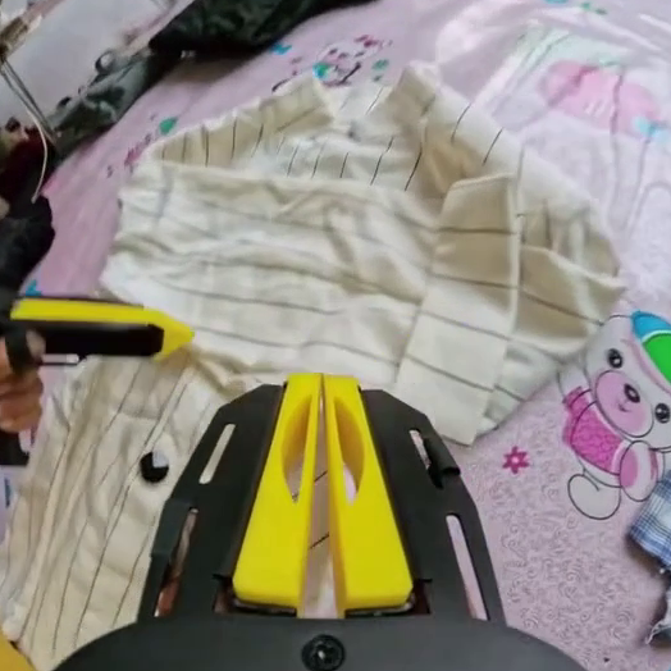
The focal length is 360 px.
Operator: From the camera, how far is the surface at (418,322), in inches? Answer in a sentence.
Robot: The distance between the lens and the surface at (418,322) is 7.5 in.
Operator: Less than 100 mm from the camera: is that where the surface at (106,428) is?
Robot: Nope.
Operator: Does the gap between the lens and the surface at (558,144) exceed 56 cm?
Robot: Nope.
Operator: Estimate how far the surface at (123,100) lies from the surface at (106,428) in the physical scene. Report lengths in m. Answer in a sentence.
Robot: The distance from the surface at (106,428) to the surface at (123,100) is 0.661 m.
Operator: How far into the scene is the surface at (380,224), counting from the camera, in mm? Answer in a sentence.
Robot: From the viewpoint of this photo, the surface at (380,224) is 237 mm away.
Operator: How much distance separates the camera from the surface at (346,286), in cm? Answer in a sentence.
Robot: The distance from the camera to the surface at (346,286) is 23.1 cm.
